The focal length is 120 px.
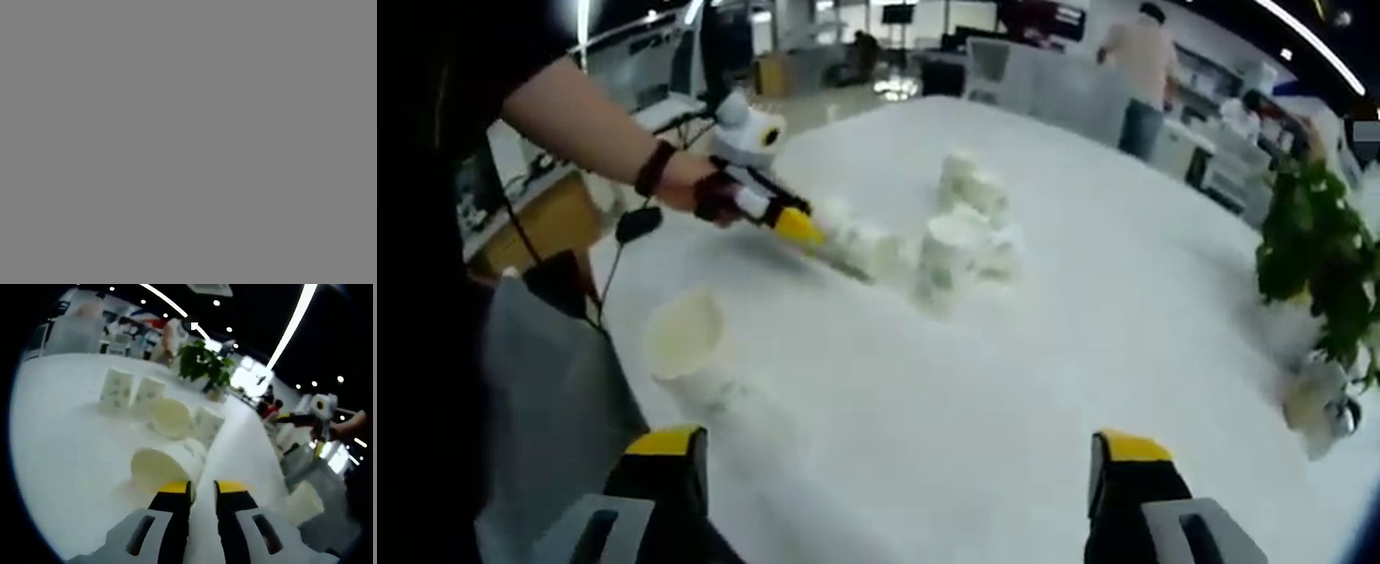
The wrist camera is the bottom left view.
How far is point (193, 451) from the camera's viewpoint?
0.430 feet

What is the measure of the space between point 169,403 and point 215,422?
0.285 ft

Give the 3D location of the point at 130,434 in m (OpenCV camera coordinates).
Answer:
(-0.119, 0.011, 0.188)

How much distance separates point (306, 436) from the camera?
298.4 centimetres

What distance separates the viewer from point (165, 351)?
1125mm

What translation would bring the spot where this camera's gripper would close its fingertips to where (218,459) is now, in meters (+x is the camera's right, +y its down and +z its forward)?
(0.042, 0.017, 0.134)

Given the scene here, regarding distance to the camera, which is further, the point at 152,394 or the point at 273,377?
the point at 273,377

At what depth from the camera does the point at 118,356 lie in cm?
65.6

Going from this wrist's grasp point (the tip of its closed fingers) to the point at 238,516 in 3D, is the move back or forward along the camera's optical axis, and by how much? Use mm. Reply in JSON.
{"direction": "back", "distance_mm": 69}

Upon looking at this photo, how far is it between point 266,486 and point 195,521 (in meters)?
0.216

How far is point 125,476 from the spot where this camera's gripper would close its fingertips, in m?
0.089

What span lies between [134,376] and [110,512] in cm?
52.0

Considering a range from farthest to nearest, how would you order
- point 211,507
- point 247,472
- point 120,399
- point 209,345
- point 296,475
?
point 209,345 > point 296,475 > point 247,472 > point 120,399 > point 211,507

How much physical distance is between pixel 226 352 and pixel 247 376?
3.596 meters

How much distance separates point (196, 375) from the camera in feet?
2.166

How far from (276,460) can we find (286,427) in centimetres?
492.7

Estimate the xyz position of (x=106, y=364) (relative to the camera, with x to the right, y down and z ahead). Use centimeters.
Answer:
(-45.3, -30.4, 41.4)

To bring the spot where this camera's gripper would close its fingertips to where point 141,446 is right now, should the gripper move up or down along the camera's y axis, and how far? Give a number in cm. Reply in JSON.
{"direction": "up", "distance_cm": 2.1}

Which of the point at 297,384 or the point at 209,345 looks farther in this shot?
the point at 209,345

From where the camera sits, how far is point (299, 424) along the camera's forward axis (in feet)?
0.929

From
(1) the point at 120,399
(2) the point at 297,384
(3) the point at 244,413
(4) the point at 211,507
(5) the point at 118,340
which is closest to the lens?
(4) the point at 211,507

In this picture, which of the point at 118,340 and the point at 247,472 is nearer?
the point at 247,472

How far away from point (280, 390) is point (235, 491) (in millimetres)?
5881

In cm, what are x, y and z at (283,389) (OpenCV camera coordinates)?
(370.8, -167.4, 441.9)

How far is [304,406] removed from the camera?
361.1 centimetres

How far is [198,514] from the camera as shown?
13.1 centimetres

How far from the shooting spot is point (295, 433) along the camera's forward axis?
3546mm
